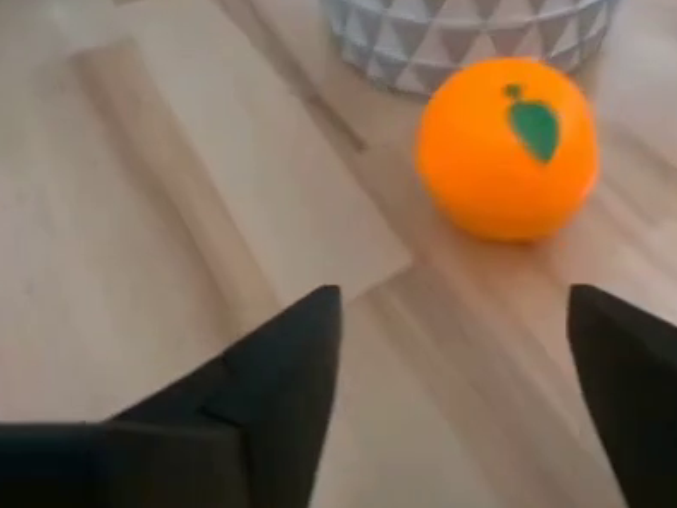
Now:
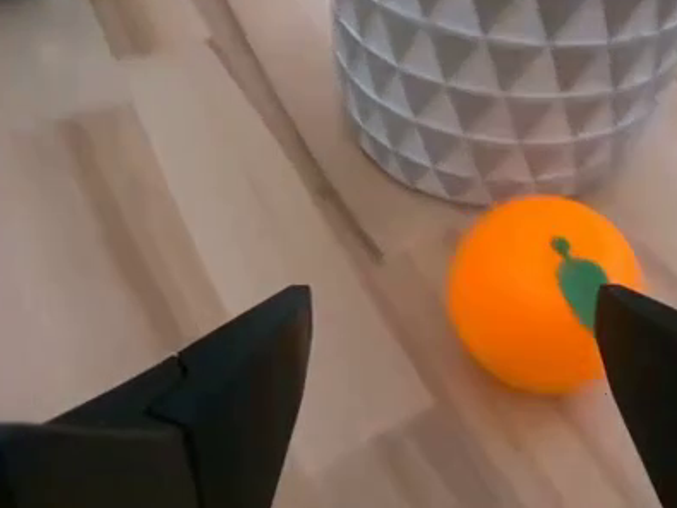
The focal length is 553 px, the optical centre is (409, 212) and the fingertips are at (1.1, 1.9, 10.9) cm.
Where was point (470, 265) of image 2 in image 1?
[434, 122]
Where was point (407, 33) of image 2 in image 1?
out of view
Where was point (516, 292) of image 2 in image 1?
[475, 137]
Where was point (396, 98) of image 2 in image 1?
out of view
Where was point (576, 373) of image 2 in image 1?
[536, 208]
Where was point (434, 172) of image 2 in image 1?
[411, 67]
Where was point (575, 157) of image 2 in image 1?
[542, 38]
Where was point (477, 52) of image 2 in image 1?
out of view
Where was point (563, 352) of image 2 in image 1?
[521, 187]
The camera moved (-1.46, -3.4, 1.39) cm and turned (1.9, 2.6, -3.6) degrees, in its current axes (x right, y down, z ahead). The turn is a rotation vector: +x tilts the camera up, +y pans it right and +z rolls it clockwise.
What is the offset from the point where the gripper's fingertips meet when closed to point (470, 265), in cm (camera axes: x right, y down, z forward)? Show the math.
Match in image 1: (434, 122)
Lens distortion: small
With the camera's turn undone = (434, 122) rotated by (-1.9, -2.6, 3.6) degrees = (414, 142)
Shift in y = 142 - 265 = -123 px
Pixels from centre = 142 - 212 = -70 px
Depth = (focal length * move down - pixels from centre * move ahead) / shift = (553 * (-3.4) - (-70) * 1.39) / (-123) = (-1880.2 - (-97.3)) / (-123) = -1782.9 / (-123) = 14.5 cm
Right of the camera = (x - centre x) * depth / focal length = (470 - 409) * 14.5 / 553 = 1.6 cm
Down from the camera = (y - centre y) * depth / focal length = (265 - 212) * 14.5 / 553 = 1.4 cm
Offset = (right, down, depth) - fingertips = (1.6, 1.4, 14.5) - (1.1, 1.9, 10.9) = (0.5, -0.5, 3.6) cm
Between the fingers? no
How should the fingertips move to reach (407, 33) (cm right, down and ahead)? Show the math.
Match in image 1: out of view, so can't triangulate
Depth: about 16.2 cm
Right of the camera = (x - centre x) * depth / focal length = (407 - 409) * 16.2 / 553 = -0.1 cm
Down from the camera = (y - centre y) * depth / focal length = (33 - 212) * 16.2 / 553 = -5.2 cm
Offset = (right, down, depth) - fingertips = (-0.1, -5.2, 16.2) - (1.1, 1.9, 10.9) = (-1.2, -7.1, 5.3) cm
Between the fingers? no
